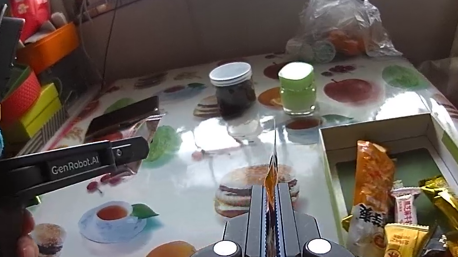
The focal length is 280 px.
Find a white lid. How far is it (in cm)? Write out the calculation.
Pixel: (230, 74)
Edge pixels: (210, 79), (251, 68)
Size in the image = sqrt((251 - 210)**2 + (79 - 68)**2) = 42 px
True size ~ 6.8 cm
Depth = focal length * true size / size in the image = 280 * 6.8 / 42 = 45.3 cm
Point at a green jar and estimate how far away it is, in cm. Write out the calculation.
Pixel: (297, 90)
Edge pixels: (295, 61), (300, 115)
Size in the image = sqrt((300 - 295)**2 + (115 - 61)**2) = 54 px
True size ~ 8.1 cm
Depth = focal length * true size / size in the image = 280 * 8.1 / 54 = 42.0 cm
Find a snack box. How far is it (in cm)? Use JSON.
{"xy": [423, 151], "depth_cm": 29.7}
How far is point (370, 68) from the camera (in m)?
0.51
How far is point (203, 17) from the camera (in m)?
0.65
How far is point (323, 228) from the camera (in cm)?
24.6
